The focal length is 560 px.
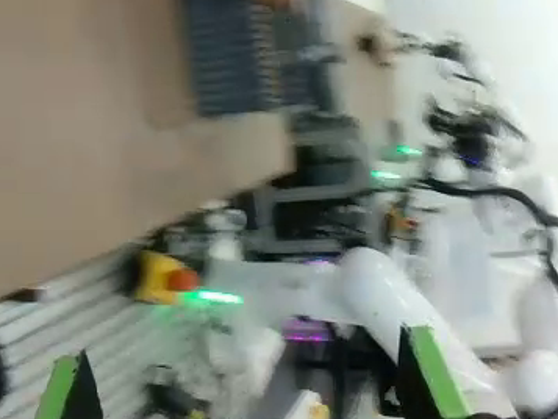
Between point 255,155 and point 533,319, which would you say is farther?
point 255,155

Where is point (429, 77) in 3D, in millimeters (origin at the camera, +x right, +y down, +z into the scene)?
(1133, -978, 4059)

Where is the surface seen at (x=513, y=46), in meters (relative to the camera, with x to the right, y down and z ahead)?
(1.799, -1.222, 3.938)

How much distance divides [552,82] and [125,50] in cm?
397.6

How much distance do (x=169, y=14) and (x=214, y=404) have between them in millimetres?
763

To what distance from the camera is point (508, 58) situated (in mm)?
3971

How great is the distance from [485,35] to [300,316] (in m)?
3.676

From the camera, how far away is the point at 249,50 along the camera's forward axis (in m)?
0.822

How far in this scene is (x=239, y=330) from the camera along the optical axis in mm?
1081

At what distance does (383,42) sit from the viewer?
3048 millimetres

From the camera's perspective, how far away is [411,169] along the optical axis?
299.4cm

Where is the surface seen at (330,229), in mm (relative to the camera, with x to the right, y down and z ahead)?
(296, 112, 3214)

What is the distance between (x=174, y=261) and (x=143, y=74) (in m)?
0.337

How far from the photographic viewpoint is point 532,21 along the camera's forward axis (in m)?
3.838

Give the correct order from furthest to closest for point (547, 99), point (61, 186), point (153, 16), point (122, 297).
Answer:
point (547, 99) > point (122, 297) > point (153, 16) > point (61, 186)

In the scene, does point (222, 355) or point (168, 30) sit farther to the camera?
point (222, 355)

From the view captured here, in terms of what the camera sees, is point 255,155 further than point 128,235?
Yes

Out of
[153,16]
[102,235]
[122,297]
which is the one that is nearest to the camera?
[102,235]

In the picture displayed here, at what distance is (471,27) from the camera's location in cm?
403.2

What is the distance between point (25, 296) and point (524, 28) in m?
4.151

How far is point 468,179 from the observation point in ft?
3.550

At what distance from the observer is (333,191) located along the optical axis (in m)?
2.923

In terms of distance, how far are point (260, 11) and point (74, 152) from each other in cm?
38.1
